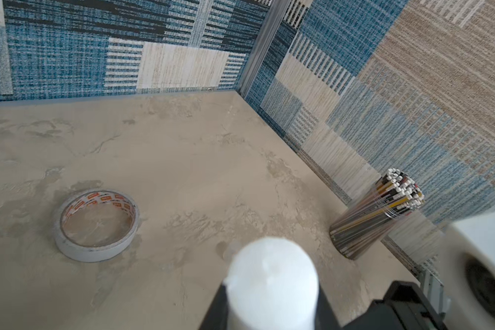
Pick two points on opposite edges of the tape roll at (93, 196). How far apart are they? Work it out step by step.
True size: about 9.2 cm
Edges: (91, 262), (100, 189)
Size in the image = sqrt((100 - 91)^2 + (262 - 189)^2) = 74 px
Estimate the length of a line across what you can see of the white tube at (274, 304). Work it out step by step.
True size: about 2.1 cm
Edges: (229, 307), (316, 303)
Size in the image = sqrt((316 - 229)^2 + (307 - 303)^2) = 87 px
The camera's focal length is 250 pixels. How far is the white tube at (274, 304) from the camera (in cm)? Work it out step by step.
Distance from the camera = focal length * true size / size in the image = 250 * 2.1 / 87 = 6.0 cm
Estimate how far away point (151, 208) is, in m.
0.395
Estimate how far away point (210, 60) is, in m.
0.699
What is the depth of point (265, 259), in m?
0.066
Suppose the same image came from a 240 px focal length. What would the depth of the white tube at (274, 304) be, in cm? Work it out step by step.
Distance from the camera = focal length * true size / size in the image = 240 * 2.1 / 87 = 5.8 cm
